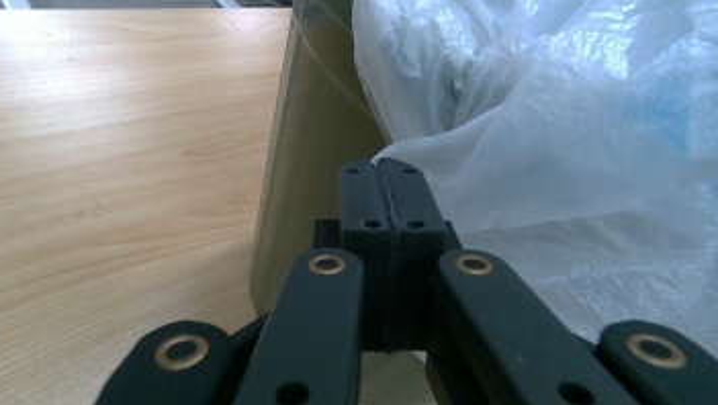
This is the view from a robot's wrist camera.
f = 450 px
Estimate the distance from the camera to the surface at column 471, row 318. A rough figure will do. 65 millimeters
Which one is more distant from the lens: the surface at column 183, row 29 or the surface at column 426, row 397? The surface at column 183, row 29
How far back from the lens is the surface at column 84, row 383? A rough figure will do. 202 millimeters
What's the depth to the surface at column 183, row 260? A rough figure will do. 265 millimeters
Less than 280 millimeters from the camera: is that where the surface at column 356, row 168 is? Yep
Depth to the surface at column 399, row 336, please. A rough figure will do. 92 millimeters
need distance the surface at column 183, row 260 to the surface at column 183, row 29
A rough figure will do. 289 millimeters
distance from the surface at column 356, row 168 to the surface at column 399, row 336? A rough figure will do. 44 millimeters
